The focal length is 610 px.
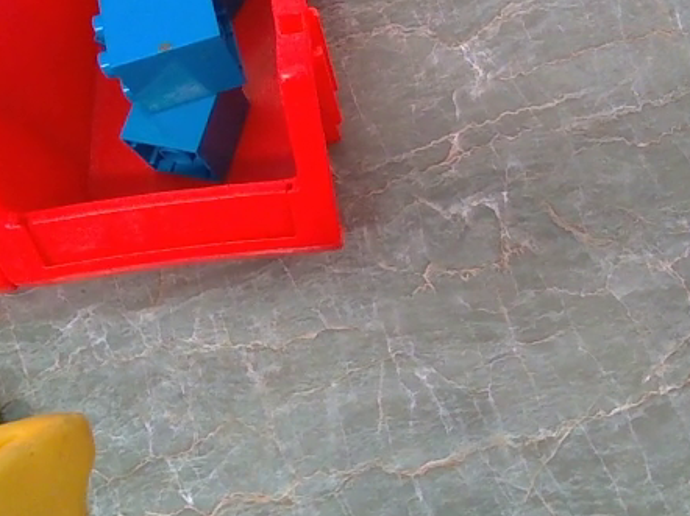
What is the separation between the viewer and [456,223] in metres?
0.240

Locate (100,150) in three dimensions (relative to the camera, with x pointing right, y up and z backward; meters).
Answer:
(-0.105, 0.047, -0.271)

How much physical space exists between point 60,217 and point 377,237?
11.3cm

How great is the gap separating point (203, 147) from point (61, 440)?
0.519ft

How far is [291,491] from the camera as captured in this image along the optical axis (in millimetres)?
226

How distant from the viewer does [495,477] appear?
215mm

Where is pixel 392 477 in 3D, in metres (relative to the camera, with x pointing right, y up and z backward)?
(0.017, -0.078, -0.221)

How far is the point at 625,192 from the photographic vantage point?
232 millimetres

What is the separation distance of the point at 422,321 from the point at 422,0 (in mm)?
147

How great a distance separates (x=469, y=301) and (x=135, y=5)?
0.523 ft

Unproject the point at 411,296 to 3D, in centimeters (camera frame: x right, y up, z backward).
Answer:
(2.6, -1.5, -23.6)

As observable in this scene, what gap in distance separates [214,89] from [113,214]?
5.9cm

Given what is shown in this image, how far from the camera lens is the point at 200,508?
9.06 inches

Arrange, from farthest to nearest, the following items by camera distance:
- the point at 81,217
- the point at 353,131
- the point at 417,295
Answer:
the point at 353,131 → the point at 417,295 → the point at 81,217

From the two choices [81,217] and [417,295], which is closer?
[81,217]

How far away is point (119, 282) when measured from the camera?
0.846 ft

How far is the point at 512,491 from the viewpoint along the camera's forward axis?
21.3 centimetres

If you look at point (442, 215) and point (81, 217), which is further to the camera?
point (442, 215)

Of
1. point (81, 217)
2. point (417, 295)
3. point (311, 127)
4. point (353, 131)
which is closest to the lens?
point (311, 127)

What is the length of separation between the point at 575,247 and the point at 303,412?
0.397 ft

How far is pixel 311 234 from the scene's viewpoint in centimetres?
21.4

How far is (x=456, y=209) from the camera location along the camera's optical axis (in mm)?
242
